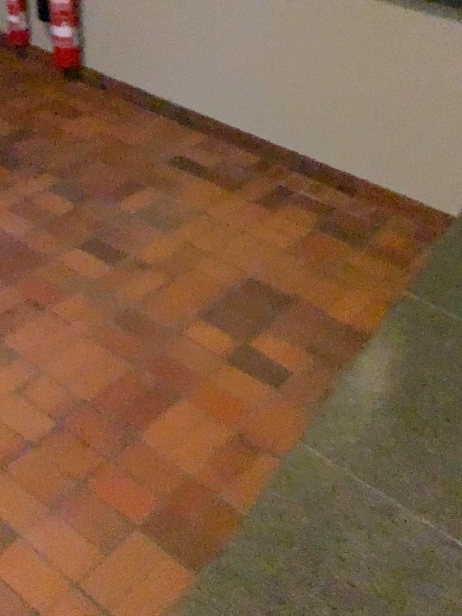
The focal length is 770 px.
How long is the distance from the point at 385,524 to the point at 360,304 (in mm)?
989

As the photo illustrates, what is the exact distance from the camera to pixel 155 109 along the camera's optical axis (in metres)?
3.74

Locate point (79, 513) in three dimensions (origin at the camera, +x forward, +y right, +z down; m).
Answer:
(1.98, -0.38, 0.52)

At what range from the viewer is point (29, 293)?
263 cm

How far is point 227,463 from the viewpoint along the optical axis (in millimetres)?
2125

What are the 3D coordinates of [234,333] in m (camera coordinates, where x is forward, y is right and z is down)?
(2.52, 0.01, 0.08)

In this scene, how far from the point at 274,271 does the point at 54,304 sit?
2.57 feet

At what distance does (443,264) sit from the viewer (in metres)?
2.62

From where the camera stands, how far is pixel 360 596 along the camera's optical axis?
1.67 meters

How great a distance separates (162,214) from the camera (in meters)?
3.04

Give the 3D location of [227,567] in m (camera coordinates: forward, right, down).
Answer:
(1.71, -0.01, 0.56)

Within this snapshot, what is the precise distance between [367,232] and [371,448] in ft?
3.97

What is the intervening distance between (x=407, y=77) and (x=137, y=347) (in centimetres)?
144

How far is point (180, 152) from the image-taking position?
3.42 metres

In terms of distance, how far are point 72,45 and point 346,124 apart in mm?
1569

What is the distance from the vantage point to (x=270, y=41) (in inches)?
126

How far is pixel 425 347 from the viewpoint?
229 centimetres

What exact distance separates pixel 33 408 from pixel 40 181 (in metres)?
1.28
